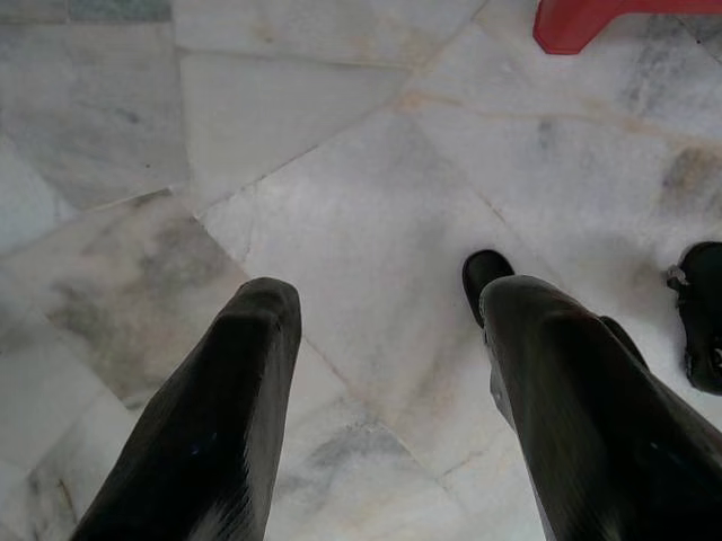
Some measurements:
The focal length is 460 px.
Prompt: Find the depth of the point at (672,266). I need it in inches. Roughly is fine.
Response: 24 inches

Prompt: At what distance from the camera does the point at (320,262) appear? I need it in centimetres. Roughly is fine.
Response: 67 centimetres

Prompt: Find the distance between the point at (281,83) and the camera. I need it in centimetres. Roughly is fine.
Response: 65 centimetres

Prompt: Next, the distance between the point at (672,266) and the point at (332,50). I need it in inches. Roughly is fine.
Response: 22 inches

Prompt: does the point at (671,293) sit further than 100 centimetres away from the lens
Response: nope

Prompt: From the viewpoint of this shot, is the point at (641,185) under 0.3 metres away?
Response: nope

